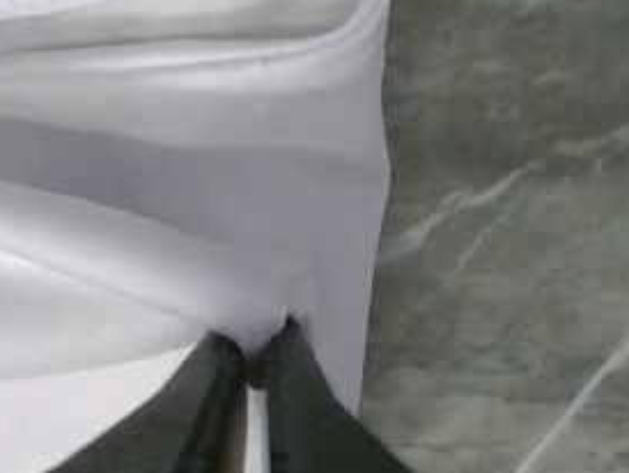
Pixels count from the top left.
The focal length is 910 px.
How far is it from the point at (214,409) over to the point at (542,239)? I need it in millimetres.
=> 117
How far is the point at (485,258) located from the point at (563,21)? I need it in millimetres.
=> 54
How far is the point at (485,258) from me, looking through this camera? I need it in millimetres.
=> 203
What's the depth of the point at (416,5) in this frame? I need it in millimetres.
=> 177
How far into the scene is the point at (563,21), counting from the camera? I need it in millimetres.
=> 178
